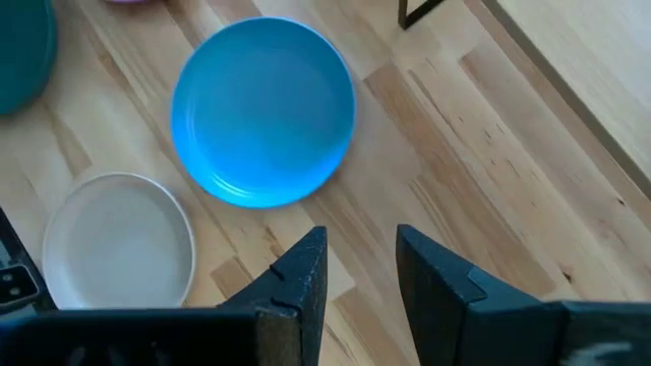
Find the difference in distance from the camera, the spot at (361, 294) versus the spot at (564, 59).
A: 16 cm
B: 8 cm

A

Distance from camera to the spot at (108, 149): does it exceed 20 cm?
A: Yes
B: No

A

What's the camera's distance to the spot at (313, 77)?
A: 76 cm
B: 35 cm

B

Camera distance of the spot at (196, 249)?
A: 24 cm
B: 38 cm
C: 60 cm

B

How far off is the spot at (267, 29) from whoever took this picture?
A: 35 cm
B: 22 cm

A

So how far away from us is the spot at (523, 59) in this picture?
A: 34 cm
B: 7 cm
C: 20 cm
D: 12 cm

A

